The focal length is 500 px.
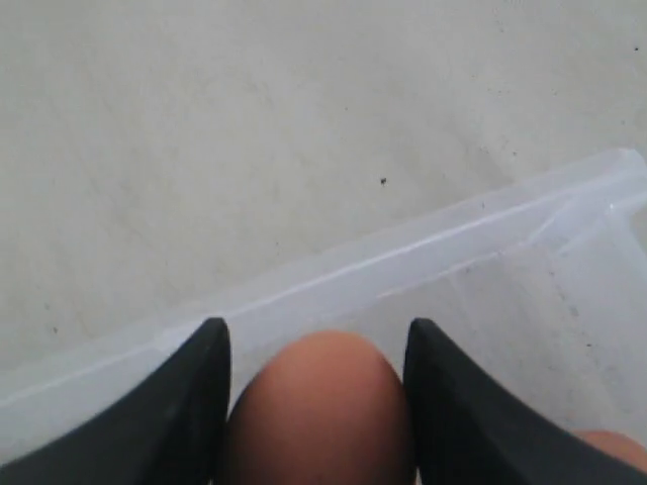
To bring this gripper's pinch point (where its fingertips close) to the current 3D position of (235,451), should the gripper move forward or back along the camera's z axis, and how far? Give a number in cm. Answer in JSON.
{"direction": "back", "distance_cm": 2.2}

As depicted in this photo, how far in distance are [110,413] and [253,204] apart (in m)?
0.183

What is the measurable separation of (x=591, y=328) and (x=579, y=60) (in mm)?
150

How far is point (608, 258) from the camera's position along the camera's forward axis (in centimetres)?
23.7

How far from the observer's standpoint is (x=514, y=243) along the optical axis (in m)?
0.241

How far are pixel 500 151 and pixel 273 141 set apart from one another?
12.0cm

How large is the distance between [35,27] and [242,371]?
0.807 ft

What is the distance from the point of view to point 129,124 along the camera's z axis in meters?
0.279

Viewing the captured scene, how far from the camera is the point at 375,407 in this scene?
0.098m

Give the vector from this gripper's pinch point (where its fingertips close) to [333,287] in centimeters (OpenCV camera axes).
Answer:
(0.6, 0.0, 11.7)

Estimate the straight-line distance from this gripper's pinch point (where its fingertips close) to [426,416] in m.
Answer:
0.030

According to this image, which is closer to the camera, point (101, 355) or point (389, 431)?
point (389, 431)

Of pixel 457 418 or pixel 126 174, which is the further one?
pixel 126 174

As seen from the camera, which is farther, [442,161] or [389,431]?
[442,161]

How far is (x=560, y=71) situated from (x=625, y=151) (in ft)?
0.184

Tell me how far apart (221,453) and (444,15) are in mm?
271

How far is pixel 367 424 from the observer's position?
0.094 meters

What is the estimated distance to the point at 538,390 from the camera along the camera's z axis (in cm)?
21.5

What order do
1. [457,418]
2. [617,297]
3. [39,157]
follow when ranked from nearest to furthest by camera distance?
[457,418] → [617,297] → [39,157]

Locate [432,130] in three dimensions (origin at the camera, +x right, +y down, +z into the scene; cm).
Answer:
(5.9, -4.9, 26.7)

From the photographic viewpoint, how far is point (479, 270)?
237mm

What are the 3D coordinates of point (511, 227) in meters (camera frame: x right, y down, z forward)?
(0.092, 0.003, 0.243)

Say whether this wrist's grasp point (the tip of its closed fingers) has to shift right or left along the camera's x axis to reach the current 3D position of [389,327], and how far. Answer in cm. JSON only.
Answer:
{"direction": "right", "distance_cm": 3.2}

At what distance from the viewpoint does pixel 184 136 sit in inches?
10.78

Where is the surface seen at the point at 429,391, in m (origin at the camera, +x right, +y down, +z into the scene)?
(0.021, 0.033, 0.098)

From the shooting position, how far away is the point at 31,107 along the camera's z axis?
0.287m

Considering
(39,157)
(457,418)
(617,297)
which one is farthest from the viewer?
(39,157)
